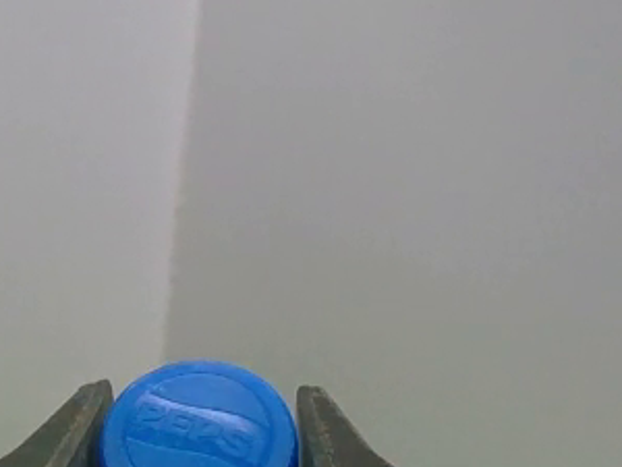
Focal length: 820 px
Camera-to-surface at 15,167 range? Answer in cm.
45.9 centimetres
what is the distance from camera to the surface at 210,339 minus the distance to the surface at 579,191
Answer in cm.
11.7 centimetres
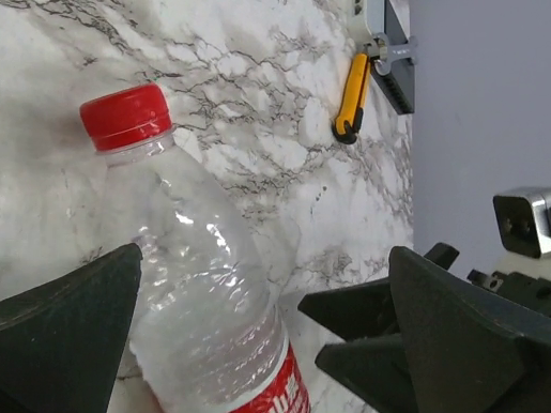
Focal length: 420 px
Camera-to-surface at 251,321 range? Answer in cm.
18.8 centimetres
